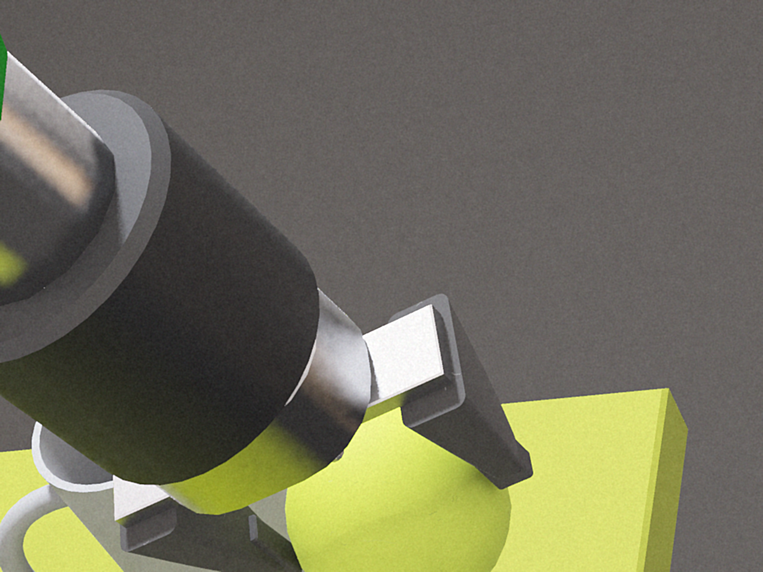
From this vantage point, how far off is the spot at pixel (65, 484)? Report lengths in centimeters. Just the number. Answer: 67.9
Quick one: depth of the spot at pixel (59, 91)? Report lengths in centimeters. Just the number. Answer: 262.6
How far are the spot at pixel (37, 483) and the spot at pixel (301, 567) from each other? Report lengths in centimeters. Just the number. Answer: 32.7
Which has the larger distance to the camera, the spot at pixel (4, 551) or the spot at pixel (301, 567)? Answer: spot at pixel (4, 551)
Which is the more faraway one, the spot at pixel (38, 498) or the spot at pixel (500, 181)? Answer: spot at pixel (500, 181)
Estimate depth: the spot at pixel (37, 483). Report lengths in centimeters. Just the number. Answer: 84.4
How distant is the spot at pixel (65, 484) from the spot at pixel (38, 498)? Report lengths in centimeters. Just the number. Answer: 2.6
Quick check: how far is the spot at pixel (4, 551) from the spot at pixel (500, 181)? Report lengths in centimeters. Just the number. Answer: 146.5
